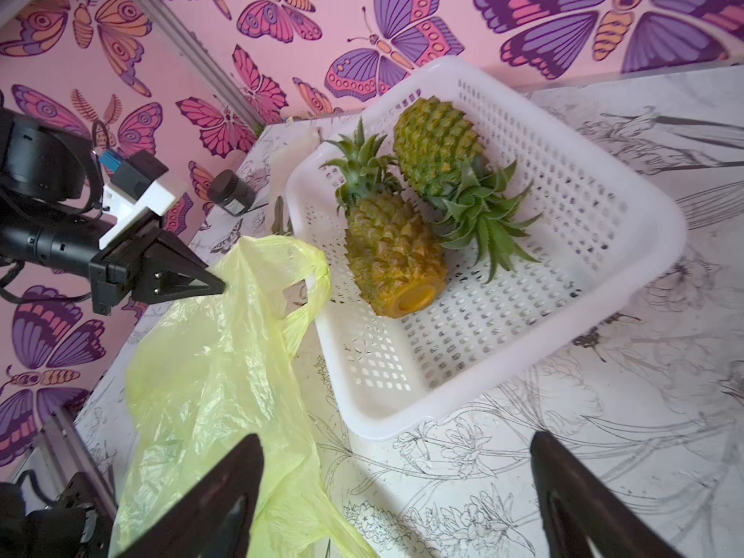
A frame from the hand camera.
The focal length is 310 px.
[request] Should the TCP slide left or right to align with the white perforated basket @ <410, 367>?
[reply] Relative to my fingers, the white perforated basket is on my right.
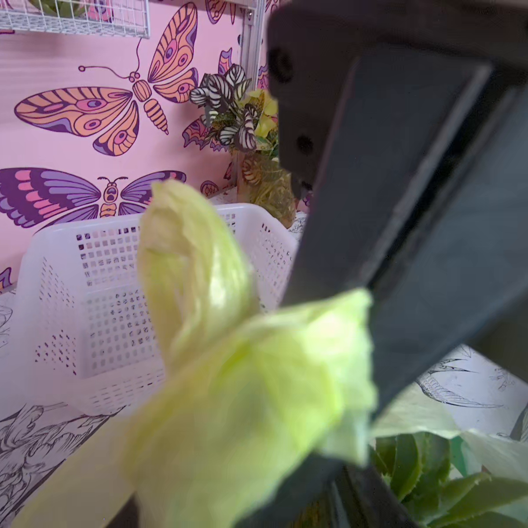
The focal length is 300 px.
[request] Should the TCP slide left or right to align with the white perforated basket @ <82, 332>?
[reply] Relative to my fingers, the white perforated basket @ <82, 332> is on my left.
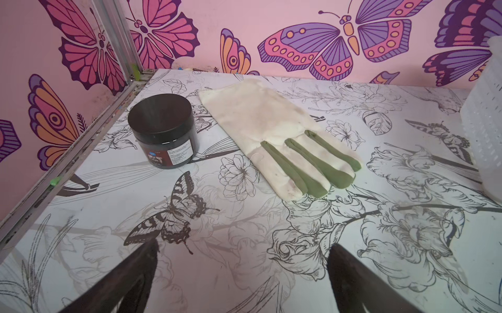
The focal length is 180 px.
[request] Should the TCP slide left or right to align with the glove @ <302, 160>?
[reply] Relative to my fingers, the glove is on my right.
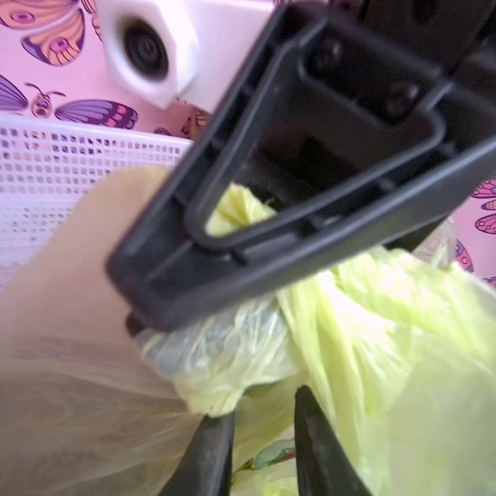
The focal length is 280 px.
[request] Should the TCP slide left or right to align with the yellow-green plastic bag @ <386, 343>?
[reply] Relative to my fingers, the yellow-green plastic bag is on my right.
